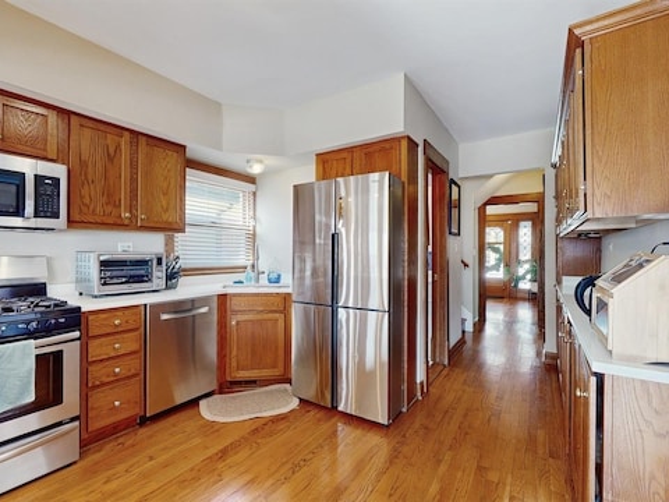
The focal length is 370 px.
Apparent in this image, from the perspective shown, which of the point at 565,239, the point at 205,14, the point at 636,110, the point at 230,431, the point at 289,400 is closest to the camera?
the point at 636,110

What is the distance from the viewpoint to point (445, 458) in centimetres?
230

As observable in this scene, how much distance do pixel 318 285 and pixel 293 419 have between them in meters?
1.00

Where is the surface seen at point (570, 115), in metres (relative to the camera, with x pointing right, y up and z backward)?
(1.32, 0.77, -2.23)

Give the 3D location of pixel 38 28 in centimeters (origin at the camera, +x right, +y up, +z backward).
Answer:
(-177, 132, -205)

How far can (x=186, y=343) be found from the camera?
274cm

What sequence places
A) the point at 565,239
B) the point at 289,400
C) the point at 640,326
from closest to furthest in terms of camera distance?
the point at 640,326 < the point at 289,400 < the point at 565,239

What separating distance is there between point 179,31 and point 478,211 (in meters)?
6.27

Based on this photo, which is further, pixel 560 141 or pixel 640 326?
pixel 560 141

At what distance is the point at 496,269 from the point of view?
33.6ft

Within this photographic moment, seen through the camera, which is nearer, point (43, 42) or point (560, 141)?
point (43, 42)

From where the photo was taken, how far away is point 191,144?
3069 millimetres

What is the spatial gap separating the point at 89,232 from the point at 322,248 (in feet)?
5.87

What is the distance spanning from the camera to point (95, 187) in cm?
245

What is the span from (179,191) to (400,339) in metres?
2.18

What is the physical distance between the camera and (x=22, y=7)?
1.95 m

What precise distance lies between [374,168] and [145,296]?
6.75 feet

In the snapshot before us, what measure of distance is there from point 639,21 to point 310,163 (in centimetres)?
261

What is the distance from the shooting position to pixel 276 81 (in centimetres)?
293

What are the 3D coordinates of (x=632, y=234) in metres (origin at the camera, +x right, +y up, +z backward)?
(2.03, 0.11, -2.76)

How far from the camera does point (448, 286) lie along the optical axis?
4.36 m

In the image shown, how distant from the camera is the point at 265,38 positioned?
2335mm

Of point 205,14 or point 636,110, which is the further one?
point 205,14
